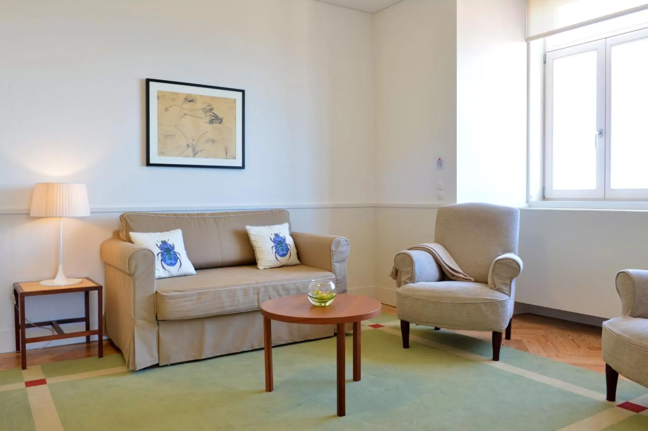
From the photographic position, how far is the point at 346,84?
4.82m

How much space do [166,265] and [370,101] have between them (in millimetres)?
2655

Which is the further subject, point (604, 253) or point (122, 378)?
point (604, 253)

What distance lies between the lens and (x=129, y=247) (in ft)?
9.96

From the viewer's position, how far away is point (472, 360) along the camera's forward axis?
3.11 metres

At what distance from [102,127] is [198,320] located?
160cm

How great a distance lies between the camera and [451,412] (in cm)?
234

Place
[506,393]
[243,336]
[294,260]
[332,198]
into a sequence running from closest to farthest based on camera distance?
[506,393]
[243,336]
[294,260]
[332,198]

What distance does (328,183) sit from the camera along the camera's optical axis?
15.5 ft

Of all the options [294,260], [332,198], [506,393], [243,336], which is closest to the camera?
[506,393]

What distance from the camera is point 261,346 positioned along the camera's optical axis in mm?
3330

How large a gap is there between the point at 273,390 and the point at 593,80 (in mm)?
3460

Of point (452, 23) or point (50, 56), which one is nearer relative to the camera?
point (50, 56)

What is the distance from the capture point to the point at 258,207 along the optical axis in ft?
14.2

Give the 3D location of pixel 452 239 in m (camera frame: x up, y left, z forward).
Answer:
(-0.18, -0.95, 3.75)

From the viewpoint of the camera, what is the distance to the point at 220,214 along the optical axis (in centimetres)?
395

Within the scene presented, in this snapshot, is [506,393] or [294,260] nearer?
[506,393]

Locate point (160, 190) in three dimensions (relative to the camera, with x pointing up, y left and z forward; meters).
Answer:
(0.19, 1.24, 3.87)

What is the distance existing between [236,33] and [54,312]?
2.53 m

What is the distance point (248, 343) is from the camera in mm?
3285

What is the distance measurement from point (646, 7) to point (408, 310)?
107 inches

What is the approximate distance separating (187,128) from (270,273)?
1339 millimetres

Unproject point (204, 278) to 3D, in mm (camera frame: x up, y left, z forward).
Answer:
(-403, 763, 3270)
